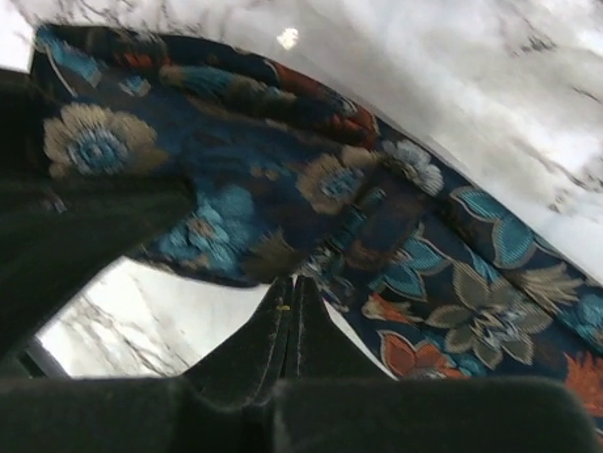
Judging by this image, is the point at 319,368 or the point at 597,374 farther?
the point at 597,374

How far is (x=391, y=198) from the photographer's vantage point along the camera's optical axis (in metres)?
0.149

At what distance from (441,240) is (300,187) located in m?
0.047

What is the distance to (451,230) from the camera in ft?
0.494

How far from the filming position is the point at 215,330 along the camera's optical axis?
9.01 inches

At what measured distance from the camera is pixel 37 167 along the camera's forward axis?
128 mm

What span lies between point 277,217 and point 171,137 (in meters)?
0.035

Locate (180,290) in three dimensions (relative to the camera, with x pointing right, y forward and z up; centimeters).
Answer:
(-5.4, 23.3, -2.9)

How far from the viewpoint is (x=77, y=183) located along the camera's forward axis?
0.365ft

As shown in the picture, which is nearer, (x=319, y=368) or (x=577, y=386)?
(x=319, y=368)

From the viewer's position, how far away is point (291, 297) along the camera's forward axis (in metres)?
0.125

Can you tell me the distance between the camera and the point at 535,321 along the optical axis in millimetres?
144

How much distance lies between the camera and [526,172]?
0.142m

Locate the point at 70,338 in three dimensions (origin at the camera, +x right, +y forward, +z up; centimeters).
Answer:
(-13.0, 29.3, -6.3)

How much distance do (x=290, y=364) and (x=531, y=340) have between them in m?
0.089

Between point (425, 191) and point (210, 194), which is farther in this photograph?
point (425, 191)
